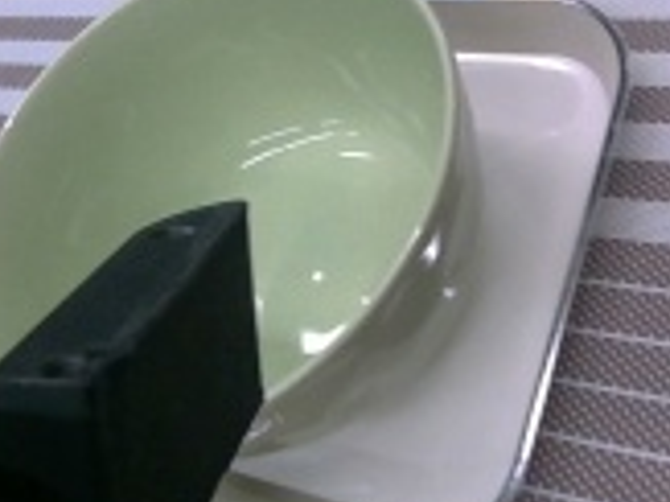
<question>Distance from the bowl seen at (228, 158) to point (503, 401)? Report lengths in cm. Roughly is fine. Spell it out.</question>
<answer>eleven centimetres</answer>
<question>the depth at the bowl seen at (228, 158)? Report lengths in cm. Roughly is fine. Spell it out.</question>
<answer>twenty-seven centimetres</answer>
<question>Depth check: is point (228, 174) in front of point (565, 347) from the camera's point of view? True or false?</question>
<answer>false</answer>
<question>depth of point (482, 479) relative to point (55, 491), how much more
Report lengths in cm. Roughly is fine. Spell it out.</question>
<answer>thirteen centimetres</answer>
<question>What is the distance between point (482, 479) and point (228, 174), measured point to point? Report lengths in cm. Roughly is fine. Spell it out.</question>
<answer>twelve centimetres</answer>
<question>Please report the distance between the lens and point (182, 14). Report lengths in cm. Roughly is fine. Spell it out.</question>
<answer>twenty-four centimetres</answer>
